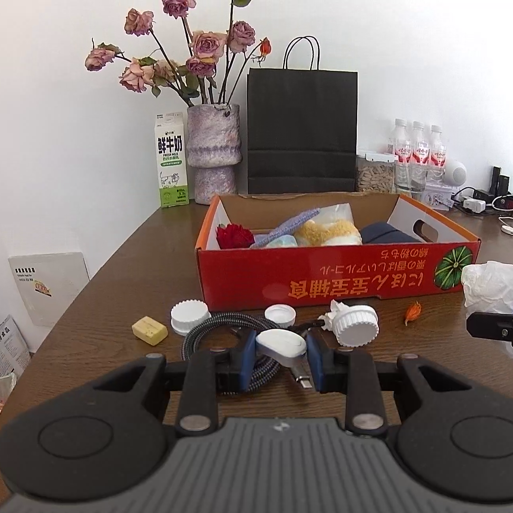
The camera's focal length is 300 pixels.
Would moving the large white ribbed cap at pixel (355, 327) rightward in the camera view bring it horizontally closer to the yellow eraser?
no

Suppose a coordinate system puts the large white ribbed cap at pixel (355, 327) at a lower x than the yellow eraser. Toward which image side, right or left, does x increase?
left

